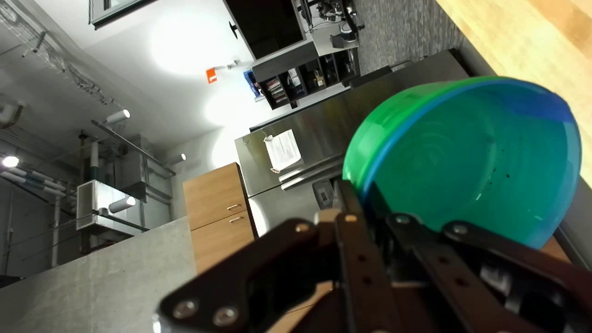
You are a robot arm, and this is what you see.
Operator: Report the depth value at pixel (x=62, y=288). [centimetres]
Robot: around 312.8 cm
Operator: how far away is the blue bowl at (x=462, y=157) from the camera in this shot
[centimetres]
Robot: around 21.4 cm
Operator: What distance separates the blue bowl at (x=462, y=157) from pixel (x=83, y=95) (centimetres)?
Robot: around 508.6 cm
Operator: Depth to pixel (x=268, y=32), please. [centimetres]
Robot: around 462.0 cm
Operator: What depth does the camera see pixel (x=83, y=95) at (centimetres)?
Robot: around 434.0 cm
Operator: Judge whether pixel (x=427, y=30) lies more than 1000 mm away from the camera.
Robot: yes
